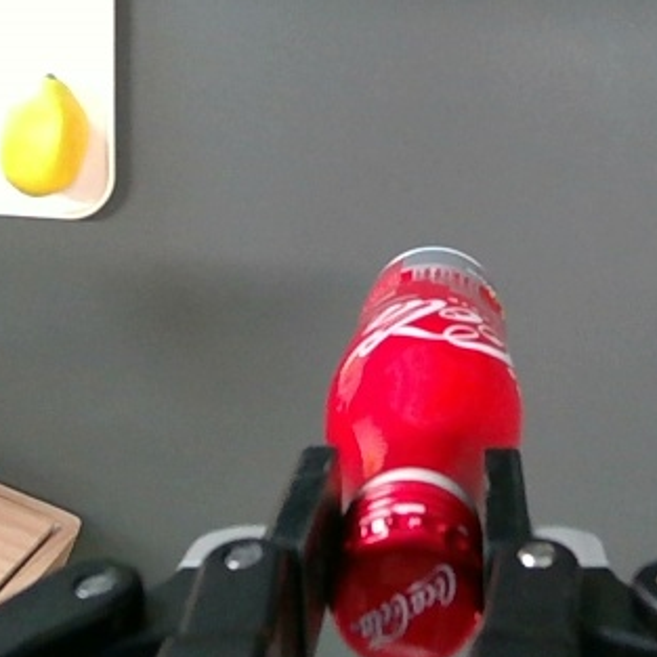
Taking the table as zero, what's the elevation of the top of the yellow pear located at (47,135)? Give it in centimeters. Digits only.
4.0

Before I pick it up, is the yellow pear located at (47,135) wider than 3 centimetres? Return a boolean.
True

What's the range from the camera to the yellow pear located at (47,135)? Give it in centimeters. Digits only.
56.1

